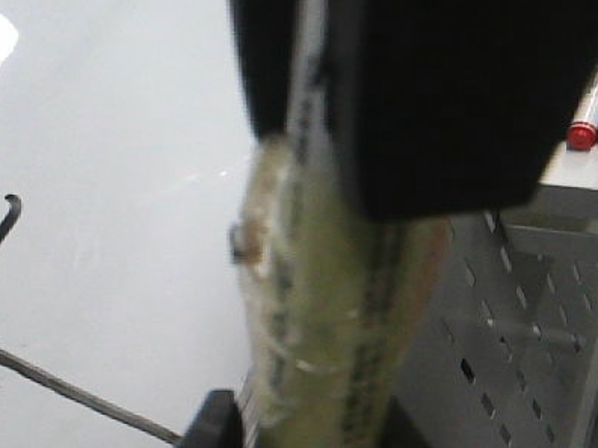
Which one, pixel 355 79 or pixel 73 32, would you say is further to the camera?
pixel 73 32

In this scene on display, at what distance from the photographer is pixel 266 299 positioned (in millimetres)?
86

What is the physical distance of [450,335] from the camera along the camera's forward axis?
0.412 meters

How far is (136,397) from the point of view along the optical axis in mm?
195

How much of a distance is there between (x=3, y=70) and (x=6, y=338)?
80 millimetres

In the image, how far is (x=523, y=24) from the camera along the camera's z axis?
64 millimetres

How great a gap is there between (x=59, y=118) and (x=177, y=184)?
3.9 cm

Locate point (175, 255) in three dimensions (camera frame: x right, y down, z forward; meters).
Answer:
(-0.035, 0.009, 0.213)

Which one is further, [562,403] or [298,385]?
[562,403]

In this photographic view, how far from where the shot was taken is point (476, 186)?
7.3cm

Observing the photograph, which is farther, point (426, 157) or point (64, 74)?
point (64, 74)

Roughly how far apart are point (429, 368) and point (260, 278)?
0.320m

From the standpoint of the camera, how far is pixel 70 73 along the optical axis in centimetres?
22.5

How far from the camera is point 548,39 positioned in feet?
0.216

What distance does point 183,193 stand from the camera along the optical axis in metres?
0.221

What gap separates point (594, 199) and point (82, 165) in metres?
0.285

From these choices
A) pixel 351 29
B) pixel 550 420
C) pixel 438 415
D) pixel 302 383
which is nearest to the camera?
pixel 351 29

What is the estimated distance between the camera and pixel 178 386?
199 millimetres

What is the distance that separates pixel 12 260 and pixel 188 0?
0.340 ft

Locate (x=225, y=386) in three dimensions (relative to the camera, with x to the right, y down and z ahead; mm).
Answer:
(-20, 45, 203)

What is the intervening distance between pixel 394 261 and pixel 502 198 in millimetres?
13

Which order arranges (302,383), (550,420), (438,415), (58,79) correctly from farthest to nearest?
1. (550,420)
2. (438,415)
3. (58,79)
4. (302,383)

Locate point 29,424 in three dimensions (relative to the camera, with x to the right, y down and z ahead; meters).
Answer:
(-0.067, 0.050, 0.186)
